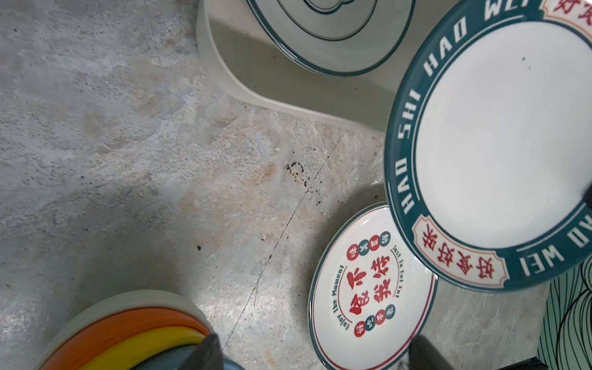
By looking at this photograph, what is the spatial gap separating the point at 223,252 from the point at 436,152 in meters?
0.200

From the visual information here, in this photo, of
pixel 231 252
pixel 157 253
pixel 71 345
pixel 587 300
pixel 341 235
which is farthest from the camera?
pixel 587 300

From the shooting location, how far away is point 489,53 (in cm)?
17.7

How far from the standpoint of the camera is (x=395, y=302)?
40.1cm

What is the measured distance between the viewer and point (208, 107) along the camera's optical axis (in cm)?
26.5

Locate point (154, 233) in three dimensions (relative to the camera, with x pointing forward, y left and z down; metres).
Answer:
(0.261, 0.115, 0.037)

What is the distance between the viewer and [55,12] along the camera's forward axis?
0.213 m

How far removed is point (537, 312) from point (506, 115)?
2.019 feet

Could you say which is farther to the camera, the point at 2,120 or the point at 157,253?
the point at 157,253

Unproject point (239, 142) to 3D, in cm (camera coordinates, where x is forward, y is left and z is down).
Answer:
(28.2, 5.0, -3.6)

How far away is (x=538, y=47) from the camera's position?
0.182 metres

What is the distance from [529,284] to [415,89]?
0.162m

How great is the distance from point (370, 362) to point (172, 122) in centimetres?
33.9

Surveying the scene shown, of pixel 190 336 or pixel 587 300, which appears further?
pixel 587 300

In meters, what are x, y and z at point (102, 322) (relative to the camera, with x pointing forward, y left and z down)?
(0.191, 0.113, 0.076)

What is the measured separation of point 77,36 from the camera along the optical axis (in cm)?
21.9

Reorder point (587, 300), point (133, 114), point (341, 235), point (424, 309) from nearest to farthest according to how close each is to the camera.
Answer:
point (133, 114)
point (341, 235)
point (424, 309)
point (587, 300)

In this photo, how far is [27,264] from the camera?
0.745 feet

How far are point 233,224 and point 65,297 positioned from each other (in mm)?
130

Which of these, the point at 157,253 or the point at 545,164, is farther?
the point at 157,253

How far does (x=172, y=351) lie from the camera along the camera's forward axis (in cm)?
17.8

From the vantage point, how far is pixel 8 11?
0.665 ft

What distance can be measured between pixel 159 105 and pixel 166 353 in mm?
167
